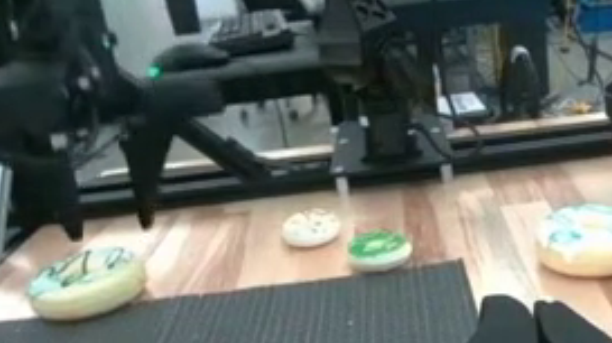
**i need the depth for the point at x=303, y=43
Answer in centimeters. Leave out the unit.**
120.8

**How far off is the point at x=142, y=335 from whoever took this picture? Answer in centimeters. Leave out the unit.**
52.1

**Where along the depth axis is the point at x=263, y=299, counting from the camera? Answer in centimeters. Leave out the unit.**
54.0

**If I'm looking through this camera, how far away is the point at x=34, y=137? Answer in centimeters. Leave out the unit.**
53.6

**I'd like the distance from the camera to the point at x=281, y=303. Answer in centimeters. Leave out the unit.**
53.0

